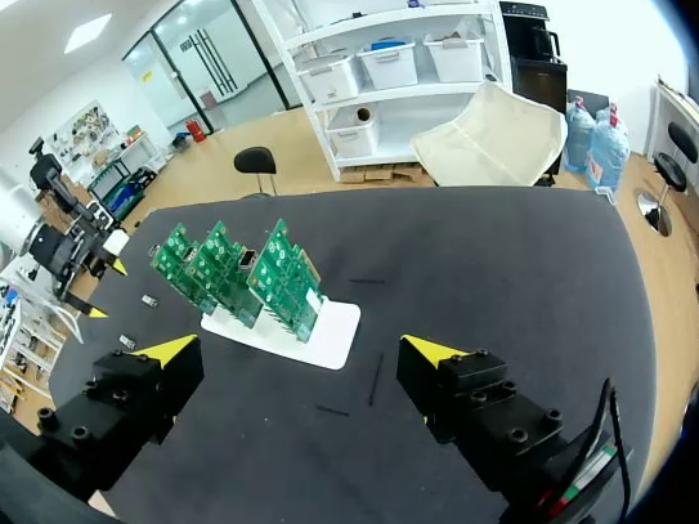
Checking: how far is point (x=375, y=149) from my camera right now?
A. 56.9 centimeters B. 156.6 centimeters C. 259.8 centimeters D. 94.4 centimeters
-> B
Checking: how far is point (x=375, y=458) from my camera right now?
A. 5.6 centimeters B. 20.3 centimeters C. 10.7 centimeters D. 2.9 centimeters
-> B
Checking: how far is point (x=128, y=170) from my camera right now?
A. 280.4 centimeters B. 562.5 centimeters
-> A
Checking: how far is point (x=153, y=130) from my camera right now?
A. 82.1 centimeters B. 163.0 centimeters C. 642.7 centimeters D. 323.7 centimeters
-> D
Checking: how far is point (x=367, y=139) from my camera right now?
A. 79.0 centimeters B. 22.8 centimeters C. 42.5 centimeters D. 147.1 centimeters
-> D
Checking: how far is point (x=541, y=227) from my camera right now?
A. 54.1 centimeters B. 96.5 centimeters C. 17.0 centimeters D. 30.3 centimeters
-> D
